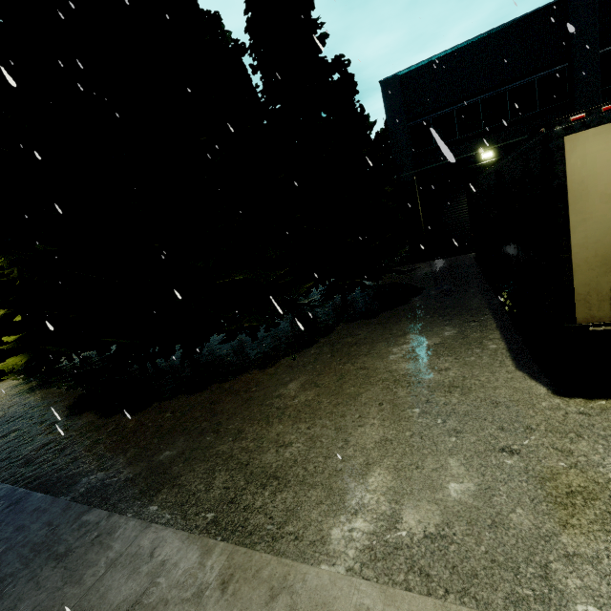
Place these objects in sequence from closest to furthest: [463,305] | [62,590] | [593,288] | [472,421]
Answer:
[62,590] < [593,288] < [472,421] < [463,305]

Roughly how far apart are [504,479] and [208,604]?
3211 mm

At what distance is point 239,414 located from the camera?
6180 mm

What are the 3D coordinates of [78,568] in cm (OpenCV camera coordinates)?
(-255, 295, 343)

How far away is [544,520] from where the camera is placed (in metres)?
2.86

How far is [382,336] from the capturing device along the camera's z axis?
8359 millimetres

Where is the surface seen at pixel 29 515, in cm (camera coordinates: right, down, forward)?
(-411, 312, 454)

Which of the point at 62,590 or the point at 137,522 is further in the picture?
the point at 137,522

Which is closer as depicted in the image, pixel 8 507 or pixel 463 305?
pixel 8 507

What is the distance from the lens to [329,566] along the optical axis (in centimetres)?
294

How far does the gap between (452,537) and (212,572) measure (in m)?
2.35

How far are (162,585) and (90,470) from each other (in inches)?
143

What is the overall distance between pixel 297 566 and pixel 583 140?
5324 mm

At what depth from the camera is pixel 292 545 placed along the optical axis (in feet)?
10.6

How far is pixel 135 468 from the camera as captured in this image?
529 centimetres

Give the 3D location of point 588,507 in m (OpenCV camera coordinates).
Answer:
(2.66, 1.90, 2.88)

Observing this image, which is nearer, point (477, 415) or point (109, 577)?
point (109, 577)

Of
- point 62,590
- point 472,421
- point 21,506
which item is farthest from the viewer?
point 21,506

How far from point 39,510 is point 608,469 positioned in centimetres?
742

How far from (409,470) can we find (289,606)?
195 cm

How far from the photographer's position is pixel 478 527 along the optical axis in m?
2.95

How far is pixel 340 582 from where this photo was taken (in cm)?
263

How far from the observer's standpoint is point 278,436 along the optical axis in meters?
5.14
